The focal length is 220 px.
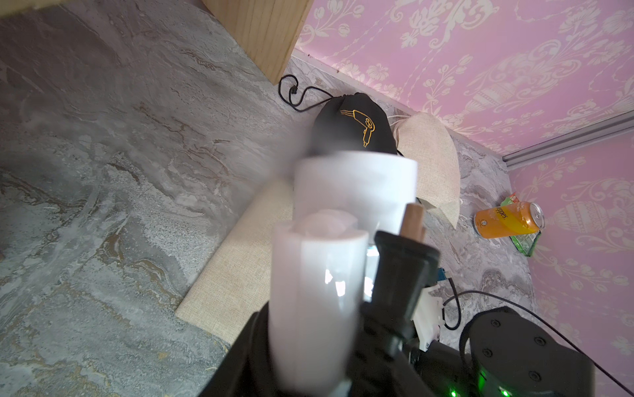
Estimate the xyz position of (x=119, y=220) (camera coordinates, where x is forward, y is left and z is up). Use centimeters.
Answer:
(25.3, 22.2, -2.7)

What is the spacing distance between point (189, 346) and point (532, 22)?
69.2 cm

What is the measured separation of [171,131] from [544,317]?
0.987m

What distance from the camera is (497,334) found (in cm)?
18.6

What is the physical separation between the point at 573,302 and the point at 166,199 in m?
0.953

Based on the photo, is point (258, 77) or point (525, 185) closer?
point (258, 77)

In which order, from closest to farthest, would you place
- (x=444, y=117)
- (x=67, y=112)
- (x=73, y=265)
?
1. (x=73, y=265)
2. (x=67, y=112)
3. (x=444, y=117)

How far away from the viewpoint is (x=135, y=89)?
0.295 metres

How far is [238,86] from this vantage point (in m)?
0.364

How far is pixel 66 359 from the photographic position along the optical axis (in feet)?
0.689

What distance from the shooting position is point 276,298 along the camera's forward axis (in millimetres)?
66

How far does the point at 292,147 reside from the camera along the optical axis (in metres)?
0.381

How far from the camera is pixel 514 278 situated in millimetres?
575

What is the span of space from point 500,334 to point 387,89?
500 millimetres

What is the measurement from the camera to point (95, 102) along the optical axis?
272mm

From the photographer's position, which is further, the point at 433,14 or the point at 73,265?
the point at 433,14

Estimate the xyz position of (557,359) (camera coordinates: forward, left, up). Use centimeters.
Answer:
(16.2, -17.7, -11.2)

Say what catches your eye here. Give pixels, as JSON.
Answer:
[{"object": "black plug", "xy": [401, 271]}]
